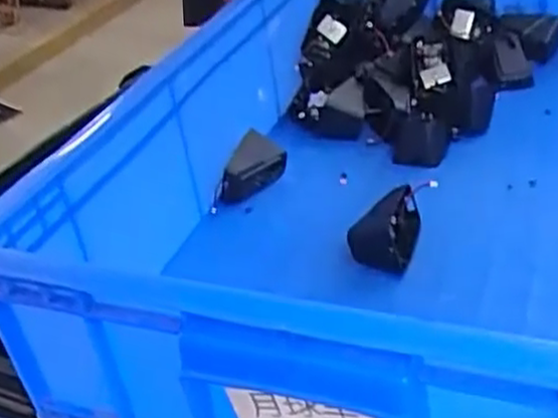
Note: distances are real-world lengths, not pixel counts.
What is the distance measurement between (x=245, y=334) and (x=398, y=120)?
0.404m

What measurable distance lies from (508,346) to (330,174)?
15.69 inches

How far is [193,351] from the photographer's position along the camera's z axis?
1.135 feet

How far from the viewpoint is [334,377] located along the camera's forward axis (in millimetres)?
321

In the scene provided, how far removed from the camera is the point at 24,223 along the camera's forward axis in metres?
0.429

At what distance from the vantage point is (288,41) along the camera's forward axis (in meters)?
0.816

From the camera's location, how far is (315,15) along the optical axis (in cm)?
79.4

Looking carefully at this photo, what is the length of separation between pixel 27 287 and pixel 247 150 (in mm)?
292

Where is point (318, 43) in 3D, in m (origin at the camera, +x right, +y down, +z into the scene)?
(0.042, -0.177, 0.801)

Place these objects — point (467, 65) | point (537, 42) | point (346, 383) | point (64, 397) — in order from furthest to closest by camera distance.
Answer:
1. point (537, 42)
2. point (467, 65)
3. point (64, 397)
4. point (346, 383)

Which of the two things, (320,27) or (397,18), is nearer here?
(320,27)

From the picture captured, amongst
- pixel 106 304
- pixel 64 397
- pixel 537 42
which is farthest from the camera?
pixel 537 42

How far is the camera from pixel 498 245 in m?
0.636

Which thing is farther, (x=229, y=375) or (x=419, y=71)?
(x=419, y=71)

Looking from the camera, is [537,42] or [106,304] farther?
[537,42]

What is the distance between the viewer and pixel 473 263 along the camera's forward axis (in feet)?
2.099

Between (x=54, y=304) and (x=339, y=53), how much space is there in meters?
0.496

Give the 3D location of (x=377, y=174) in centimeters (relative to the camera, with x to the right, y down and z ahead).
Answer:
(8.8, -3.1, 66.6)

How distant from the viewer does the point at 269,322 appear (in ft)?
1.056

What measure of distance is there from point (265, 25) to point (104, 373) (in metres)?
0.396

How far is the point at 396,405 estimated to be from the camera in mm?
314

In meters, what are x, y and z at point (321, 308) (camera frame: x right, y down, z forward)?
(0.018, 0.043, 0.319)

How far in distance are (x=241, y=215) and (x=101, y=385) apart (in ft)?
0.814
